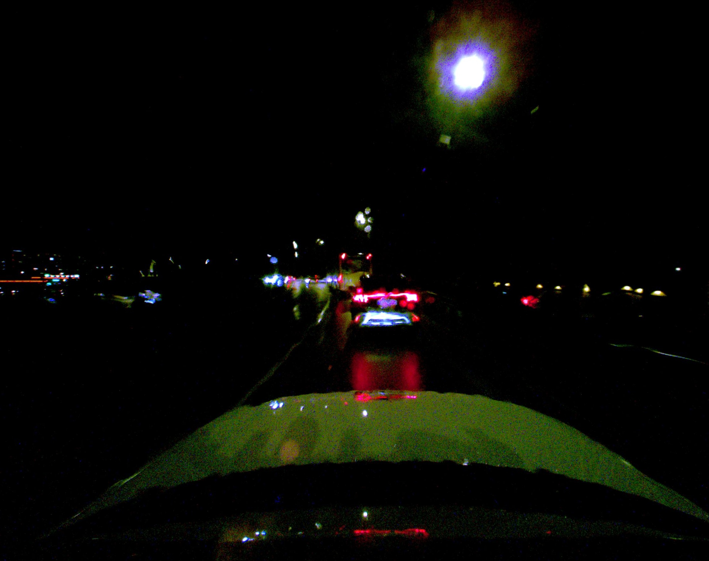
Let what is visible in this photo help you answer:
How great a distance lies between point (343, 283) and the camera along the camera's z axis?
72.6 ft

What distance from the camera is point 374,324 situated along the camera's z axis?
6.98 meters

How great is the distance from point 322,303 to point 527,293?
11.1 m

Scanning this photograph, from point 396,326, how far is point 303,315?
19.8 ft

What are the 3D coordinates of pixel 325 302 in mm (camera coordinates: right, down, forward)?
(-1642, 1234, 18133)

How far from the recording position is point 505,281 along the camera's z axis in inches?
375

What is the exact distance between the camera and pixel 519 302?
30.0 feet

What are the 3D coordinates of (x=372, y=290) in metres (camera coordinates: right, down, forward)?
(0.40, 0.23, 7.04)

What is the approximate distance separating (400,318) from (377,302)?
0.63 meters

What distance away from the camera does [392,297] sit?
7025 mm

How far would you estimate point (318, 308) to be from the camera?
1454 cm

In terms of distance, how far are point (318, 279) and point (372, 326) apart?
52.3 m

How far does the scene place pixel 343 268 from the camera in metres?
22.1

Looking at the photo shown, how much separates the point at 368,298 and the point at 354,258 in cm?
1531

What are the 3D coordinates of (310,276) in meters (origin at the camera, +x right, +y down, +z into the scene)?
(-8.07, -0.82, 58.48)

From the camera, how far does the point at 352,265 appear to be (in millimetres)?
22154

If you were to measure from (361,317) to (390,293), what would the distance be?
0.83 metres

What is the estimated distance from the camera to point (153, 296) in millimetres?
13986
